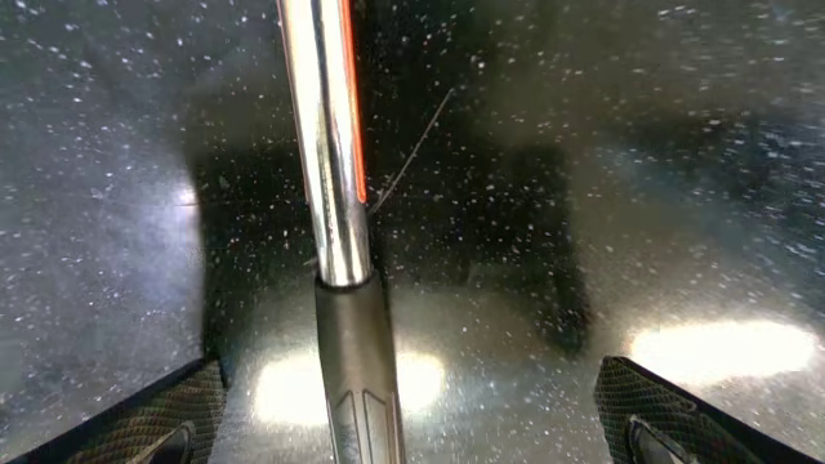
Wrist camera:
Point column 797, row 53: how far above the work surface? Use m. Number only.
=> 0.000
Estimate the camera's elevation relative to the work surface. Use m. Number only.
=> 0.081
